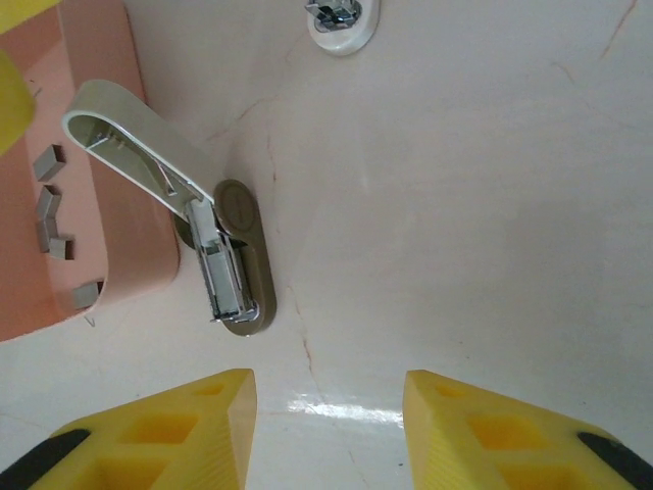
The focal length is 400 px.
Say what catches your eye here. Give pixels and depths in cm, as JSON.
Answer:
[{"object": "staples", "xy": [47, 204], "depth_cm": 24.6}]

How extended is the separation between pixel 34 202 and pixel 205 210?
0.561ft

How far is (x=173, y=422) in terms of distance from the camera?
71 mm

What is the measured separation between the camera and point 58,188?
0.25m

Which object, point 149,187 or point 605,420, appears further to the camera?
point 149,187

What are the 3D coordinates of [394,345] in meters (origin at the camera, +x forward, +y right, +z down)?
(0.150, 0.026, 0.038)

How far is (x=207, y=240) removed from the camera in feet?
0.55

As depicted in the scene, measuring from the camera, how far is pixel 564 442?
0.198 feet

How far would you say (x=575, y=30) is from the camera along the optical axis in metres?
0.12

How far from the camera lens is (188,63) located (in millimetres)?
197

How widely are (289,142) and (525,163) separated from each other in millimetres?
92

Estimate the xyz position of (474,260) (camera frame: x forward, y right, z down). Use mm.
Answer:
(136, 51, 5)

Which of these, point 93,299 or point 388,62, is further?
point 93,299

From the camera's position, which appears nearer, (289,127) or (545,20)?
(545,20)

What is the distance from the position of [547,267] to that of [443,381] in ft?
0.22

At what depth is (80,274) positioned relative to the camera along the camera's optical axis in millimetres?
239

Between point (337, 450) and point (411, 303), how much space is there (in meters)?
0.07

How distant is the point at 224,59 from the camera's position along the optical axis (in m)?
0.19
